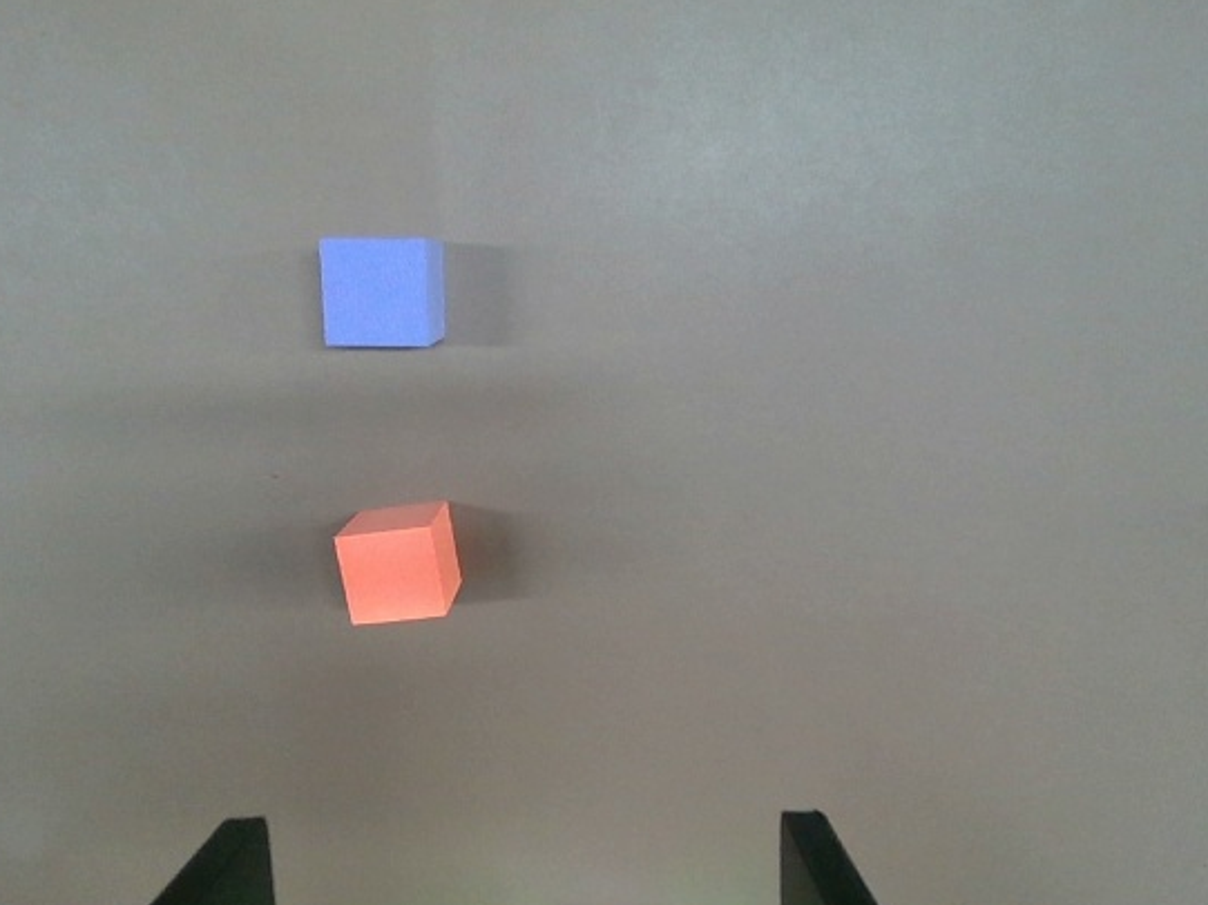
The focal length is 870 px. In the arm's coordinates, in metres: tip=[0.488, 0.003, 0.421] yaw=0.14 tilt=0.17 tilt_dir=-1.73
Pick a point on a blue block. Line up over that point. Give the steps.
Blue block: pixel (382, 284)
Going straight down, the gripper lands at: (594, 421)
Offset right in the picture ≈ -0.120 m
Offset up in the picture ≈ 0.092 m
Picture right, in the arm's axes = (cos(yaw), sin(yaw)) = (cos(0.14), sin(0.14)) = (0.990, 0.140)
Picture up, in the arm's axes = (-sin(yaw), cos(yaw)) = (-0.140, 0.990)
Move = offset right * picture right + offset up * picture up = -0.120 * (0.990, 0.140) + 0.092 * (-0.140, 0.990) = (-0.132, 0.074) m
New position = tip + move = (0.488, 0.003) + (-0.132, 0.074) = (0.356, 0.077) m
Length of the move = sqrt((-0.132)^2 + 0.074^2) = 0.151 m
Lined up before moving (within 0.02 m)? 0.151 >= 0.02, so no
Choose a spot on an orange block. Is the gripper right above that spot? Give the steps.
Orange block: pixel (396, 555)
Going straight down, the gripper lands at: (594, 421)
Offset right in the picture ≈ -0.125 m
Offset up in the picture ≈ -0.076 m
Picture right, in the arm's axes = (cos(yaw), sin(yaw)) = (cos(0.14), sin(0.14)) = (0.990, 0.140)
Picture up, in the arm's axes = (-sin(yaw), cos(yaw)) = (-0.140, 0.990)
Move = offset right * picture right + offset up * picture up = -0.125 * (0.990, 0.140) + (-0.076) * (-0.140, 0.990) = (-0.113, -0.093) m
New position = tip + move = (0.488, 0.003) + (-0.113, -0.093) = (0.375, -0.090) m
Length of the move = sqrt((-0.113)^2 + (-0.093)^2) = 0.146 m
Lined up (within 0.02 m)? 0.146 >= 0.02, so no
